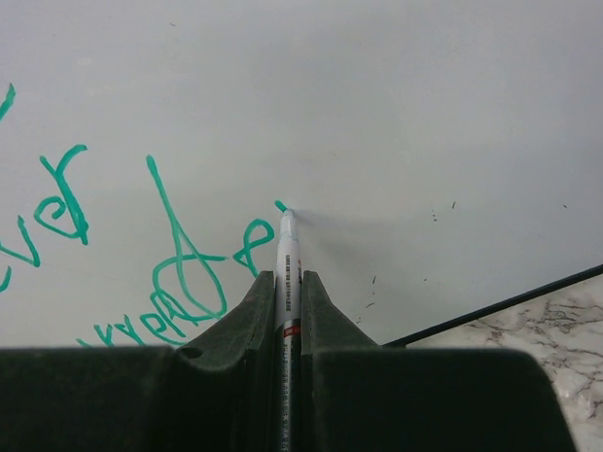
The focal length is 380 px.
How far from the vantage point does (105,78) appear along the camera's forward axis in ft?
0.54

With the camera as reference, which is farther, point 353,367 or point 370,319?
point 370,319

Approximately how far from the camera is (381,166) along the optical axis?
176 millimetres

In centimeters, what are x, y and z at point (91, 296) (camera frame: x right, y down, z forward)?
(-12.3, 4.2, 22.3)

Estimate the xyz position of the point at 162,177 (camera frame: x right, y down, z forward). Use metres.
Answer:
(-0.066, -0.023, 0.184)

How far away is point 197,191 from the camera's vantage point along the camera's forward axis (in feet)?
0.61

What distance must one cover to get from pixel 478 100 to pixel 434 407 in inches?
6.34

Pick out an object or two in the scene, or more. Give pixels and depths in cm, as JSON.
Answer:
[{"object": "marker", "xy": [287, 253], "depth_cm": 15.0}]

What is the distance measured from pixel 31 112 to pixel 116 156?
4.0cm

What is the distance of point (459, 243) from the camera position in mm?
194

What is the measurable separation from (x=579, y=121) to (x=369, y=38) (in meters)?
0.10

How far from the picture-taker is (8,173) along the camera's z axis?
0.19 meters

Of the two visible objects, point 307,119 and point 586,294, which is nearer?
point 307,119

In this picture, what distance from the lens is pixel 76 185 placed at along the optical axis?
0.620 ft

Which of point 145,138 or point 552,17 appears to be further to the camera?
point 145,138

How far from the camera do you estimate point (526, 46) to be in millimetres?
151

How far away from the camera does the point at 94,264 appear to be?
0.21 m

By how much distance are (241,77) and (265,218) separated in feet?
0.22
